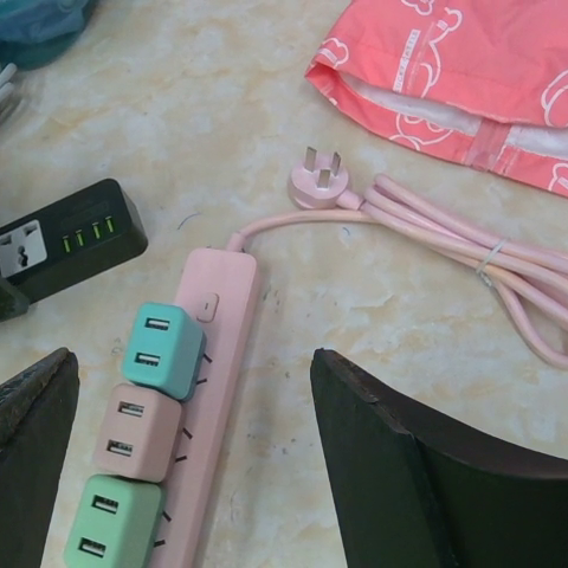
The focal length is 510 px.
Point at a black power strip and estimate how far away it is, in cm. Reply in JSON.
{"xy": [90, 230], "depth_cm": 33.6}
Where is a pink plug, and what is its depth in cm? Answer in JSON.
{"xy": [320, 176], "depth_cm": 31.5}
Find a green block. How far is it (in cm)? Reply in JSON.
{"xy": [111, 539], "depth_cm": 21.7}
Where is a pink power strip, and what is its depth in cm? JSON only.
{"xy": [219, 284], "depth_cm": 30.2}
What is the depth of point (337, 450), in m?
0.12
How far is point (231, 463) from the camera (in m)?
0.29
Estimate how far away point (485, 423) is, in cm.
26.8
